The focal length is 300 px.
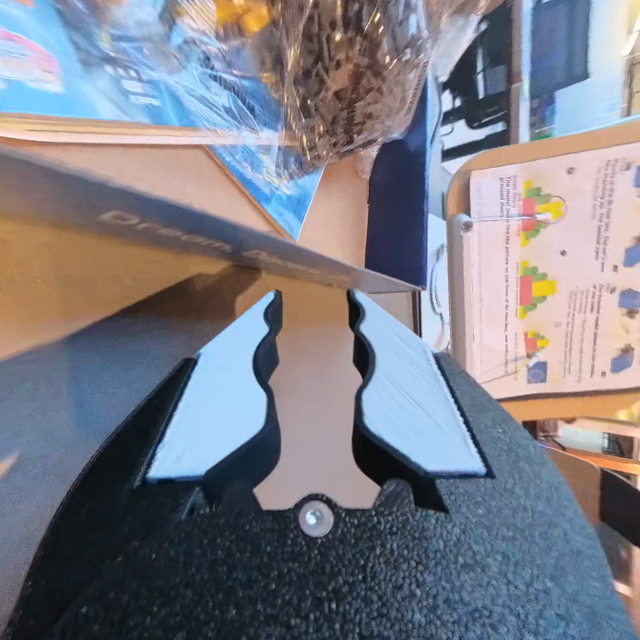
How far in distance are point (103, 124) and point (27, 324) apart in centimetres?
8.1

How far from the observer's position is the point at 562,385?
15.42 inches

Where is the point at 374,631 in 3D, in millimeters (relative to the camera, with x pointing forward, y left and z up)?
(39, -7, -41)

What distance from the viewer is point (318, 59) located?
167mm

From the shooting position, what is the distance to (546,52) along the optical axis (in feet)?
5.99

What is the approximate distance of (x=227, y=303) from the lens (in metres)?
0.17

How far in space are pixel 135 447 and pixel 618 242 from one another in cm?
47.8

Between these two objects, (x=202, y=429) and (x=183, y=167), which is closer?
(x=202, y=429)

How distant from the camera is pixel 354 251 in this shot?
10.95 inches

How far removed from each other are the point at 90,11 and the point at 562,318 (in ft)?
1.55

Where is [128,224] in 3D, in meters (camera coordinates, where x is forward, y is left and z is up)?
(0.107, 0.068, 0.033)

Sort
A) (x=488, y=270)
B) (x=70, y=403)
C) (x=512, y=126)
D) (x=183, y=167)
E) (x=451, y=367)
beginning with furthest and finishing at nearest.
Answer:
1. (x=512, y=126)
2. (x=488, y=270)
3. (x=183, y=167)
4. (x=70, y=403)
5. (x=451, y=367)

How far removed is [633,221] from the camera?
0.33 meters

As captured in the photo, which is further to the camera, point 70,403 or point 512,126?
point 512,126

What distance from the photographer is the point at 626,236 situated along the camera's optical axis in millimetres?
339

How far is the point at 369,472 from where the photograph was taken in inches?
2.97

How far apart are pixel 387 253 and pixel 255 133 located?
15.2cm

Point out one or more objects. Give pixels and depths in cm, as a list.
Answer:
- white illustrated instruction sheet (563,276): 35.6 cm
